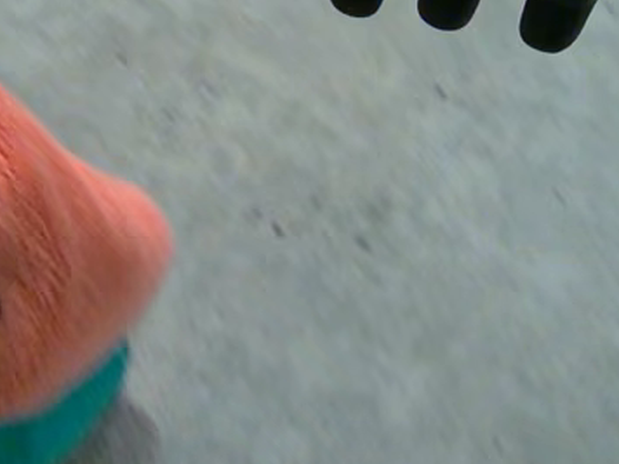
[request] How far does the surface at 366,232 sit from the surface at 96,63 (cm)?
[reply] ~26.4 centimeters
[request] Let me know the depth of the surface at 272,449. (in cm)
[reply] ~60.1 centimeters
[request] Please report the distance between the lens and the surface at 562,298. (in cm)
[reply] ~62.6 centimeters
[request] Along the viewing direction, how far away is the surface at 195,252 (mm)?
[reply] ~575 millimeters
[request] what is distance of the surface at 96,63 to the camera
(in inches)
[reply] ~21.6 inches
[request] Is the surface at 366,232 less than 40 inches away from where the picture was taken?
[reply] yep
